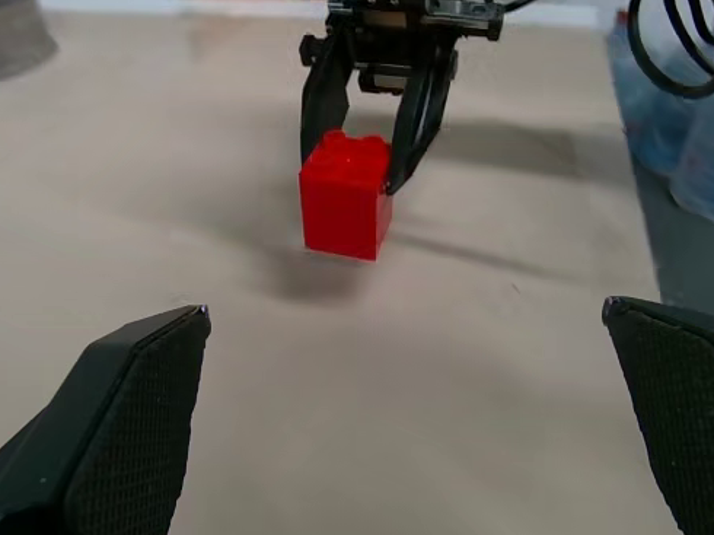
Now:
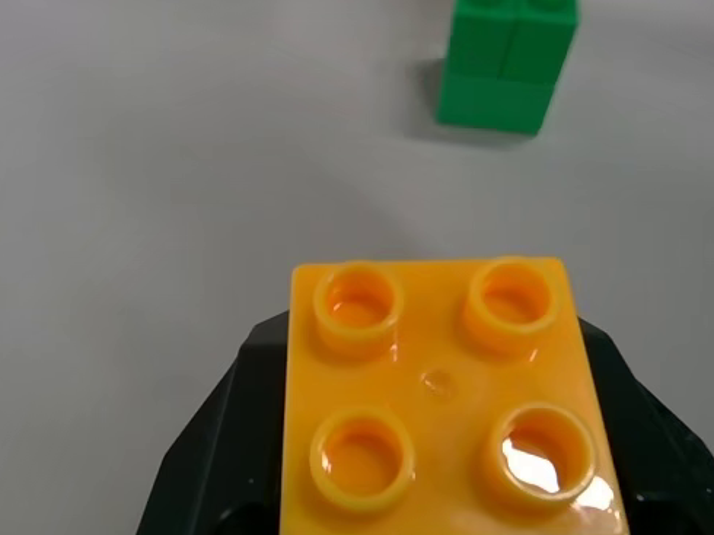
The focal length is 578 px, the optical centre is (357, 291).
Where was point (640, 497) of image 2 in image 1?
on the gripper
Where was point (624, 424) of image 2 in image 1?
on the gripper
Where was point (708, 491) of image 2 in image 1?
on the gripper
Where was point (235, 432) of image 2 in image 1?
on the gripper
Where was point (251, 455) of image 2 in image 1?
on the gripper
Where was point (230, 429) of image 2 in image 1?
on the gripper
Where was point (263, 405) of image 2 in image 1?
on the gripper
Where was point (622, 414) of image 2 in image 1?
on the gripper
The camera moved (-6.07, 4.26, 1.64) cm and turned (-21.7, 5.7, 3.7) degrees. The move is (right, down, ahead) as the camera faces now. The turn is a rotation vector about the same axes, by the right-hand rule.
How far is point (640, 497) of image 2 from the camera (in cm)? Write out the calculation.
Match in image 1: it moves with the camera, so can't triangulate
Estimated depth ≈ 5.9 cm
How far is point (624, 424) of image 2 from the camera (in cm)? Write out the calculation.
Match in image 1: it moves with the camera, so can't triangulate
Estimated depth ≈ 6.8 cm
